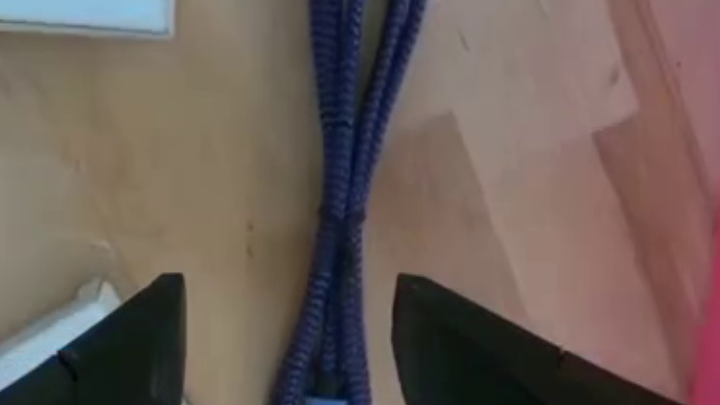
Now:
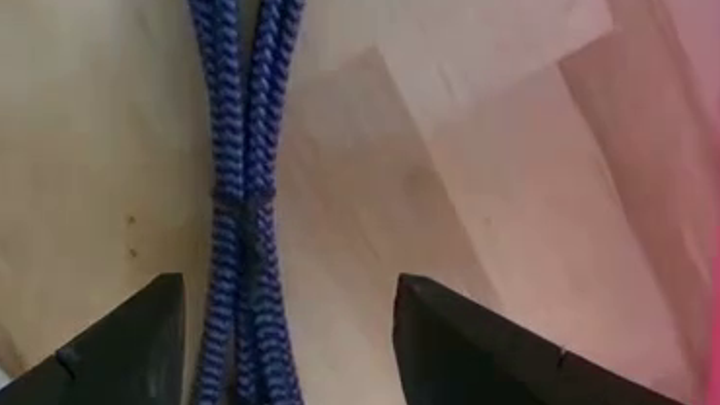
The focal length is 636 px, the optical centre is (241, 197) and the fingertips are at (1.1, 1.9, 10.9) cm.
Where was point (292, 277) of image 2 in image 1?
[371, 282]
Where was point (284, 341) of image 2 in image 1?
[360, 330]
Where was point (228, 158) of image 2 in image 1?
[336, 189]
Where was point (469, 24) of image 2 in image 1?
[526, 101]
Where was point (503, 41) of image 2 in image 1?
[550, 116]
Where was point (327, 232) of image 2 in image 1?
[401, 251]
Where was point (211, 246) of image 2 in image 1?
[313, 253]
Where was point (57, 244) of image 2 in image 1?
[193, 240]
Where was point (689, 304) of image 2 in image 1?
[681, 331]
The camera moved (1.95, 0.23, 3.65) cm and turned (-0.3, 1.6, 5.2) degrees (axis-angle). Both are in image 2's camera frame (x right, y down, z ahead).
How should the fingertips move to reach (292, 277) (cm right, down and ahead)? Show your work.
In image 1: (371, 282)
Lens distortion: small
Corrected for the turn = (371, 282) rotated by (0.3, -1.6, -5.2) degrees = (360, 267)
Parallax in x = 360 − 292 = 68 px
Pixels from centre = 360 − 241 = 119 px
Depth = (focal length × move right − pixels from centre × move ahead) / parallax = (636 × 1.95 − 119 × 3.65) / 68 = (1240.2 − 434.35) / 68 = 805.85 / 68 = 11.9 cm
Right of the camera = (x − centre x) × depth / focal length = (292 − 241) × 11.9 / 636 = 1.0 cm
Down from the camera = (y − centre y) × depth / focal length = (277 − 197) × 11.9 / 636 = 1.5 cm
Offset = (right, down, depth) − fingertips = (1.0, 1.5, 11.9) − (1.1, 1.9, 10.9) = (-0.1, -0.4, 1.0) cm
Between the fingers? maybe
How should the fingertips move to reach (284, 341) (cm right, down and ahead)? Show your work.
In image 1: (360, 330)
Lens distortion: small
Corrected for the turn = (360, 330) rotated by (0.3, -1.6, -5.2) degrees = (353, 315)
Parallax in x = 353 − 284 = 69 px
Pixels from centre = 353 − 241 = 112 px
Depth = (focal length × move right − pixels from centre × move ahead) / parallax = (636 × 1.95 − 112 × 3.65) / 69 = (1240.2 − 408.8) / 69 = 831.4 / 69 = 12.0 cm
Right of the camera = (x − centre x) × depth / focal length = (284 − 241) × 12.0 / 636 = 0.8 cm
Down from the camera = (y − centre y) × depth / focal length = (341 − 197) × 12.0 / 636 = 2.7 cm
Offset = (right, down, depth) − fingertips = (0.8, 2.7, 12.0) − (1.1, 1.9, 10.9) = (-0.3, 0.8, 1.1) cm
Between the fingers? maybe
